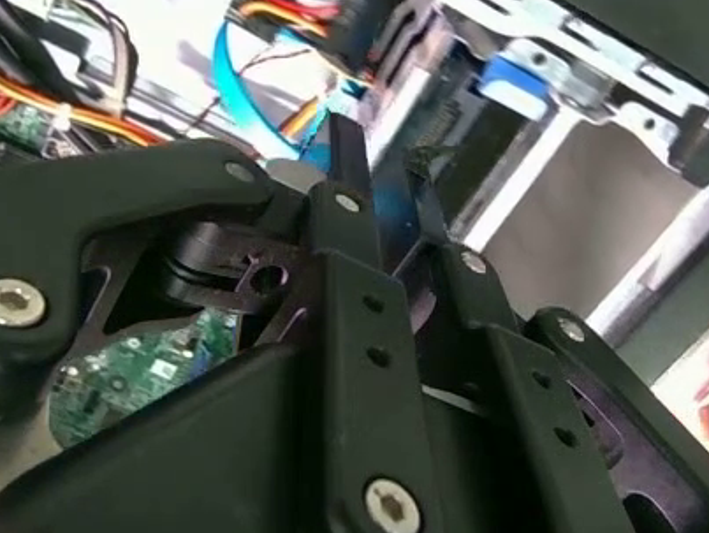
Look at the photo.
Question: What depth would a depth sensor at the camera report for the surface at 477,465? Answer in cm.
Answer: roughly 8.6 cm

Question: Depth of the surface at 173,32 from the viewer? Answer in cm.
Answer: roughly 31.7 cm

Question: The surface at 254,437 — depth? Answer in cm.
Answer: roughly 7.3 cm

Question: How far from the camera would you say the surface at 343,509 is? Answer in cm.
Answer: roughly 6.3 cm

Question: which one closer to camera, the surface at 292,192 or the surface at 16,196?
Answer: the surface at 16,196

